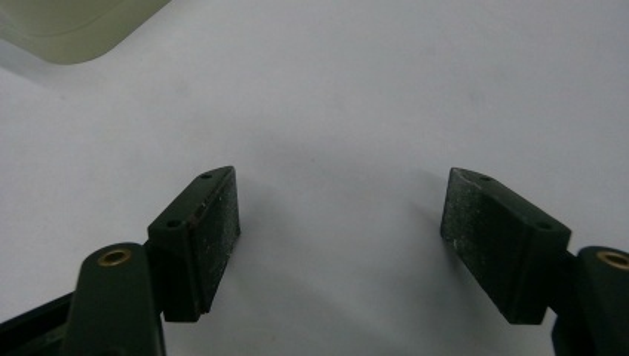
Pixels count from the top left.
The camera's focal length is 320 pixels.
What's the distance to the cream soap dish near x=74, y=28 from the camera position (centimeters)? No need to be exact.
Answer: 13 centimeters.
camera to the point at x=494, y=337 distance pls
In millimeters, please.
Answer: 93 millimeters.
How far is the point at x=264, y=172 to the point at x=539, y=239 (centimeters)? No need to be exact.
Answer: 8 centimeters.
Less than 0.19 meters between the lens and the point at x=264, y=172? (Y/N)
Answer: Y.
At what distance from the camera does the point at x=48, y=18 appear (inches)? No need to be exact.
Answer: 5 inches.
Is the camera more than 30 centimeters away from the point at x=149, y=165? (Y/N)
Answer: N.
